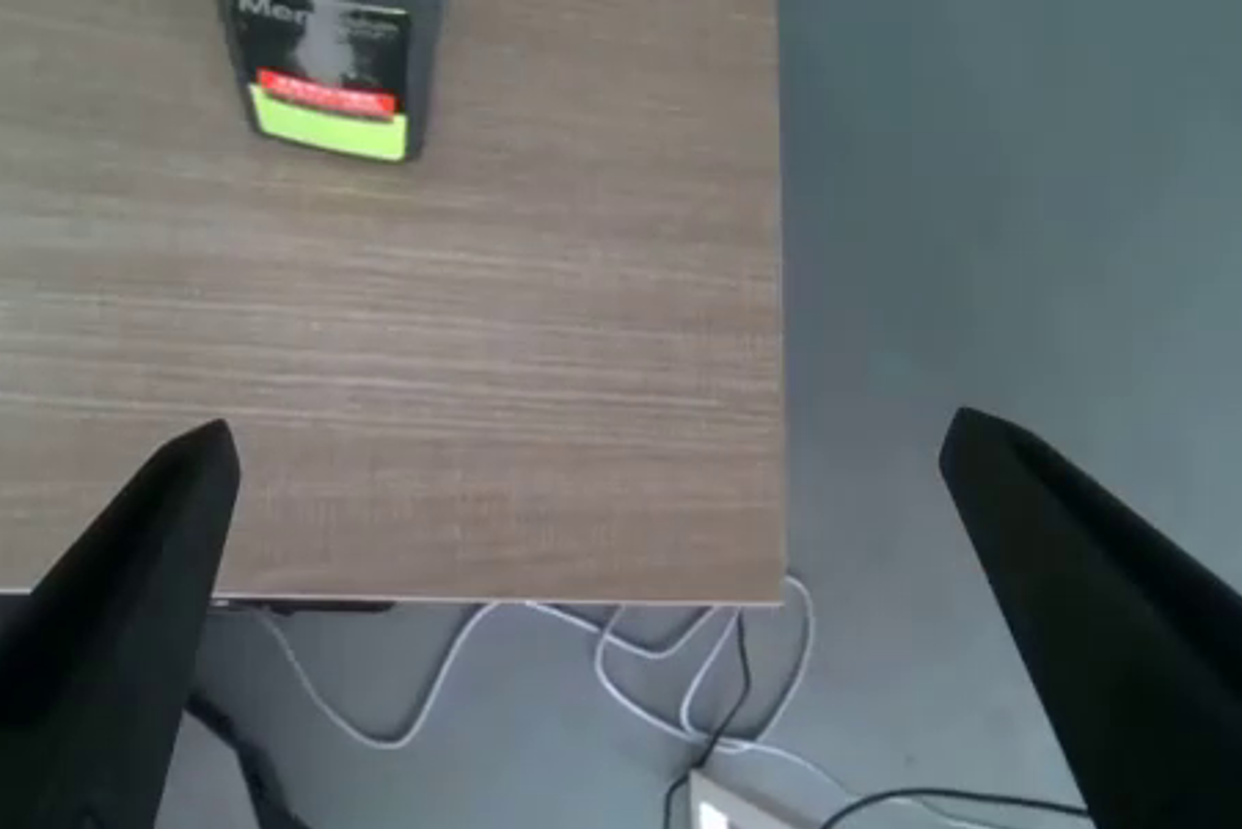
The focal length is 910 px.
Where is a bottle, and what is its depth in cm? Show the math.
Pixel: (334, 56)
Edge pixels: (240, 81), (430, 81)
Size in the image = 430 - 240 = 190 px
Real size ≈ 6.1 cm
Depth = focal length · real size / size in the image = 910 · 6.1 / 190 = 29.2 cm
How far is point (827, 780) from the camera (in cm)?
113.8
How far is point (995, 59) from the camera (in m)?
1.288
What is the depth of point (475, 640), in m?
1.073
